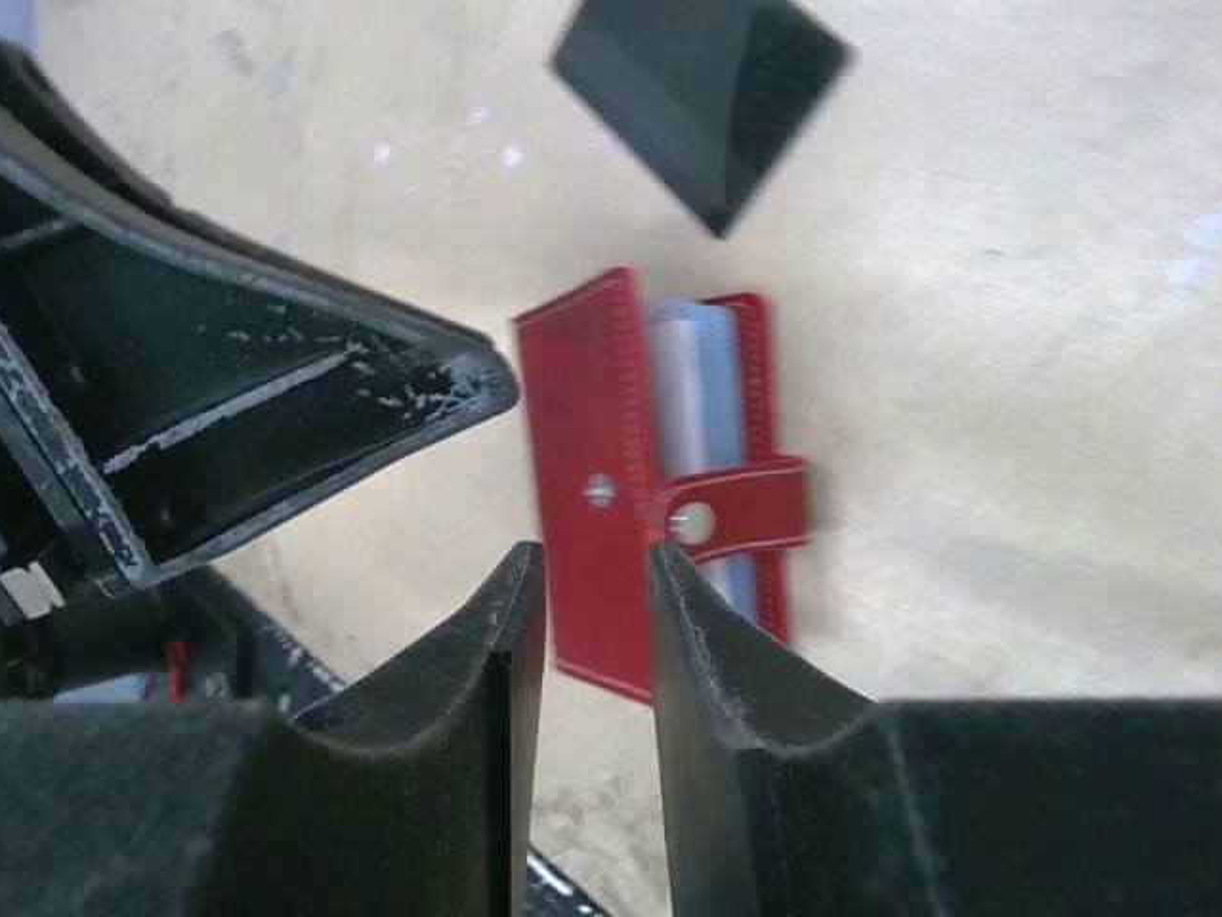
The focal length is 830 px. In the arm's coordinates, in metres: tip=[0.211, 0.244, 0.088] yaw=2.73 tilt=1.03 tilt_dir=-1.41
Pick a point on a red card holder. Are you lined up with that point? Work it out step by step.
Red card holder: pixel (608, 501)
Going straight down, the gripper lands at: (773, 518)
Offset right in the picture: about -0.032 m
Offset up in the picture: about 0.003 m
Picture right, in the arm's axes = (cos(yaw), sin(yaw)) = (cos(2.73), sin(2.73)) = (-0.916, 0.400)
Picture up, in the arm's axes = (-sin(yaw), cos(yaw)) = (-0.400, -0.916)
Move = offset right * picture right + offset up * picture up = -0.032 * (-0.916, 0.400) + 0.003 * (-0.400, -0.916) = (0.028, -0.016) m
New position = tip + move = (0.211, 0.244) + (0.028, -0.016) = (0.239, 0.228) m
Length of the move = sqrt(0.028^2 + (-0.016)^2) = 0.032 m
Lined up (within 0.02 m)? 0.032 >= 0.02, so no
